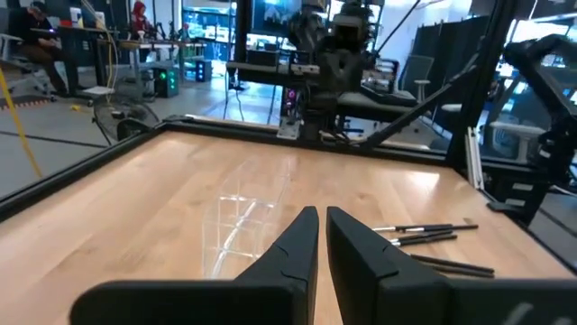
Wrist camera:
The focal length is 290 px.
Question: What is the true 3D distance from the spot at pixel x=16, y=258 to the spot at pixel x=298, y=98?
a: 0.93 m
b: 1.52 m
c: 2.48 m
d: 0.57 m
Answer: d

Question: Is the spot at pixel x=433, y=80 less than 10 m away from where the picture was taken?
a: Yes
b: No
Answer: a

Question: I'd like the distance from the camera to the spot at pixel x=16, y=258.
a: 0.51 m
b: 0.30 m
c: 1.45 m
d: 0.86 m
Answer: b

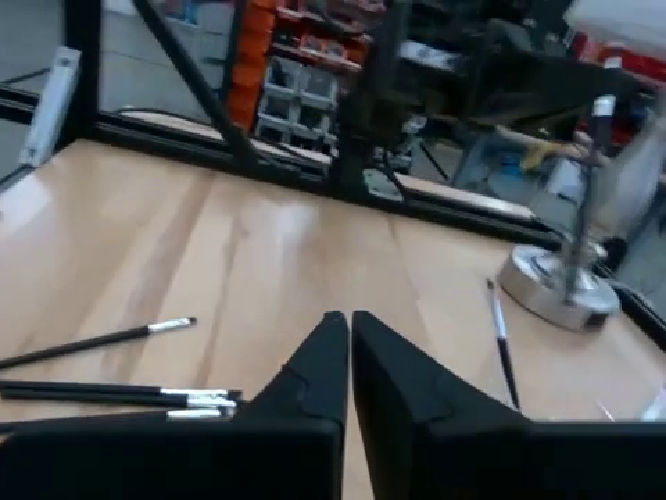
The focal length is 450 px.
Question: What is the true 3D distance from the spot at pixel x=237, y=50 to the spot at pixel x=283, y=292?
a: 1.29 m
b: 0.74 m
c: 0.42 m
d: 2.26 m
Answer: d

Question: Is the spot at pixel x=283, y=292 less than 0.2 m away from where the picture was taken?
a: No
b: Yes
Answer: a

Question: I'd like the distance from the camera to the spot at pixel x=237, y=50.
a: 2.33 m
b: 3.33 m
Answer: a

